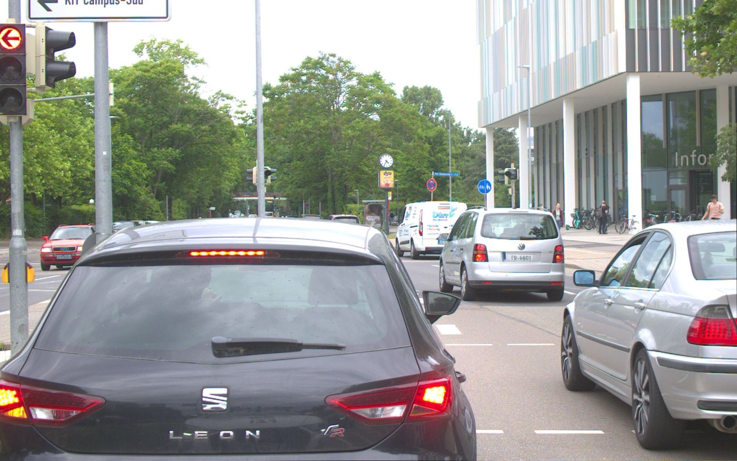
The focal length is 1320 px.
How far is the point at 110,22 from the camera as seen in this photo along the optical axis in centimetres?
1599

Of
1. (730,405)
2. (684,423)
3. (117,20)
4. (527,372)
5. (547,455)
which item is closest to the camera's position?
(730,405)

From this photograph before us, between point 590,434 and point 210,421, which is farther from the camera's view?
point 590,434

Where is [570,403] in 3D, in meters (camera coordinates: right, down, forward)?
(1.61, 1.39, 10.33)

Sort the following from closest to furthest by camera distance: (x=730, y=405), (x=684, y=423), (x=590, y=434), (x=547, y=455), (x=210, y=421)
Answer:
(x=210, y=421) → (x=730, y=405) → (x=684, y=423) → (x=547, y=455) → (x=590, y=434)

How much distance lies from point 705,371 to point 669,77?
64485mm

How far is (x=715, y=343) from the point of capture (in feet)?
22.9

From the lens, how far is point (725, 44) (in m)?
24.8

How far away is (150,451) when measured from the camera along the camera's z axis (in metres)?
4.05

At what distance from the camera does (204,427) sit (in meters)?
4.05

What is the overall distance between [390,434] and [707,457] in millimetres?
3429

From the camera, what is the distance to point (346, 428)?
4116 mm

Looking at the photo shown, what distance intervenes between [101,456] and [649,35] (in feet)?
211

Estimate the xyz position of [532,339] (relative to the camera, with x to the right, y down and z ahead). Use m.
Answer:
(1.99, 1.34, 15.67)

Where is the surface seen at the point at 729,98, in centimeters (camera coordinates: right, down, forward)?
(2047, -715, 7413)

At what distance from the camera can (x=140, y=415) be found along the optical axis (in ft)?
13.3

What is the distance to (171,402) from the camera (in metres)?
4.13

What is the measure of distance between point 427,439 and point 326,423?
335mm

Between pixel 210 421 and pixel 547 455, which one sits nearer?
pixel 210 421

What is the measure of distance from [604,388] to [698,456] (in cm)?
275

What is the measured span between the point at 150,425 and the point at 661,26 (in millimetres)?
64550

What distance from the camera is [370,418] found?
4169 millimetres

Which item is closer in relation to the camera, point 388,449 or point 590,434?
point 388,449
